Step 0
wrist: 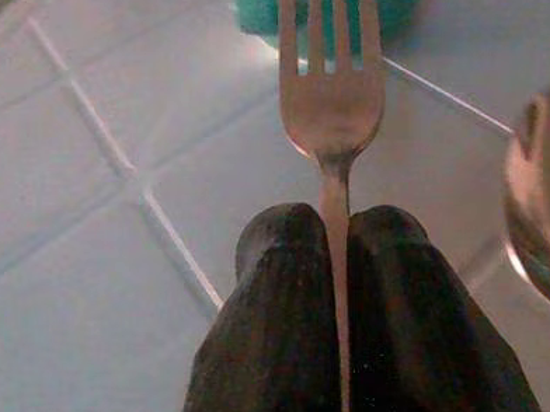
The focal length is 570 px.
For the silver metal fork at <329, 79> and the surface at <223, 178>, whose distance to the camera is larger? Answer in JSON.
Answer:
{"value": "surface at <223, 178>"}
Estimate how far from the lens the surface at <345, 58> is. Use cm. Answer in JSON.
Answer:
{"value_cm": 12.5}
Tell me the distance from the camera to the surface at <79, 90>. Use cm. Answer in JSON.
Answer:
{"value_cm": 25.4}
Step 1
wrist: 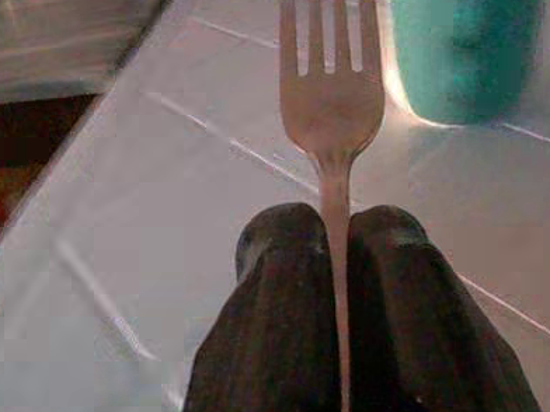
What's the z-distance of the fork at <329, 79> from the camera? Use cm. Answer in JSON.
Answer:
{"value_cm": 12.3}
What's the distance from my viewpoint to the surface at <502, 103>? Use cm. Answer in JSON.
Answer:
{"value_cm": 26.9}
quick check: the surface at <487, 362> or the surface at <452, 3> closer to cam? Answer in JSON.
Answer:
{"value": "surface at <487, 362>"}
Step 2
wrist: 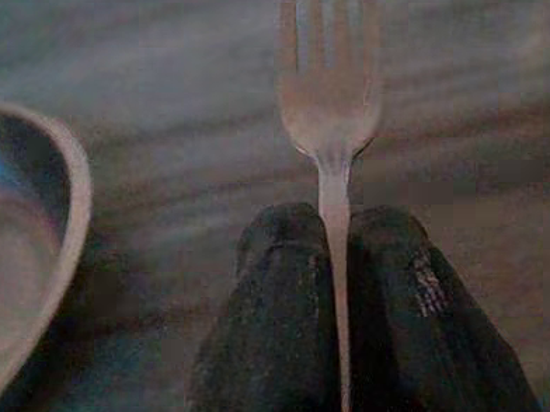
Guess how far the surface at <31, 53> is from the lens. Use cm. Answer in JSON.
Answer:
{"value_cm": 26.6}
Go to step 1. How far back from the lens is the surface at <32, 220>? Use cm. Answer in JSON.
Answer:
{"value_cm": 27.2}
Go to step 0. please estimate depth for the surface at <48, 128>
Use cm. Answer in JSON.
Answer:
{"value_cm": 23.6}
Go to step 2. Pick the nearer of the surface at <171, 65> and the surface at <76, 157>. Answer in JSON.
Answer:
{"value": "surface at <76, 157>"}
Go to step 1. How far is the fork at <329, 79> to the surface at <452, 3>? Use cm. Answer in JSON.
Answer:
{"value_cm": 14.3}
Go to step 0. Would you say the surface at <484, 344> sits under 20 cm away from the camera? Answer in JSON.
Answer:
{"value": true}
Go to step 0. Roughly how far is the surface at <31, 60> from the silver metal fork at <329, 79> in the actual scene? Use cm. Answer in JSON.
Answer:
{"value_cm": 22.1}
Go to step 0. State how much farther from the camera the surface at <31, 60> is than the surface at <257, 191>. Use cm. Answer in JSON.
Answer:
{"value_cm": 11.1}
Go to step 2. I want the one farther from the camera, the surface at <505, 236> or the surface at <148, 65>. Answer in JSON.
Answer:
{"value": "surface at <148, 65>"}
